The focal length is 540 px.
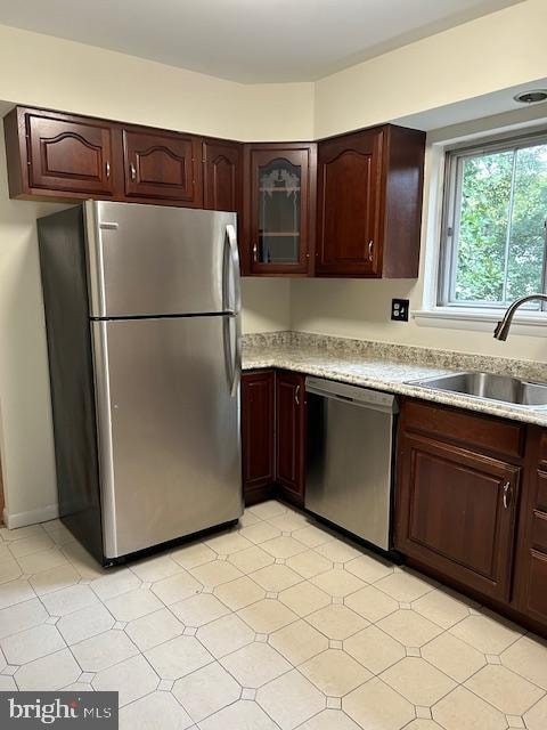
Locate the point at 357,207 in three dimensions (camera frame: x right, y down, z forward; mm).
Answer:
(431, -812, 2758)

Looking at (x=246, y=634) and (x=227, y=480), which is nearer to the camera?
(x=246, y=634)

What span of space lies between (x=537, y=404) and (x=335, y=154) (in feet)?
5.29

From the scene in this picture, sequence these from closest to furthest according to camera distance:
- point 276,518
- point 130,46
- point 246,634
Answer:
point 246,634 → point 130,46 → point 276,518

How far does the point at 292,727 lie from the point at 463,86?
243 cm

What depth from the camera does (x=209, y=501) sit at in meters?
2.67

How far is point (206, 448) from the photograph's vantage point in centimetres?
262

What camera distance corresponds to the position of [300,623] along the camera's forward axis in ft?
6.79

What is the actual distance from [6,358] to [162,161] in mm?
1272

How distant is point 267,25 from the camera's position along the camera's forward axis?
7.38 feet

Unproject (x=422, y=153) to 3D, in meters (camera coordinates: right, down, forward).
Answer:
(0.76, -1.08, 2.74)

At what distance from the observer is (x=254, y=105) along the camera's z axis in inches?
117

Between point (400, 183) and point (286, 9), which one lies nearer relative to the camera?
point (286, 9)

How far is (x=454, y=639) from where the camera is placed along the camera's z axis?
6.50 feet

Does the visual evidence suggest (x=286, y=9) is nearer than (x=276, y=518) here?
Yes

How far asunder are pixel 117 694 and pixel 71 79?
2.48m

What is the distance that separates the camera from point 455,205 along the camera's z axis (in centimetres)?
277

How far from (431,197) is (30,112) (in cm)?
194

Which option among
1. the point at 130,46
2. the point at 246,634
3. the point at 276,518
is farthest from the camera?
the point at 276,518

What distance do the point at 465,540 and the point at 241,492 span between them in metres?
1.15

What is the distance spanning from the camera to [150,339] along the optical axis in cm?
234

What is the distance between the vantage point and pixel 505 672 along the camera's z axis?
1.81 m

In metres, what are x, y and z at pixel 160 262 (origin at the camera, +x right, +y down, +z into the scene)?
(-0.49, -0.44, 2.32)
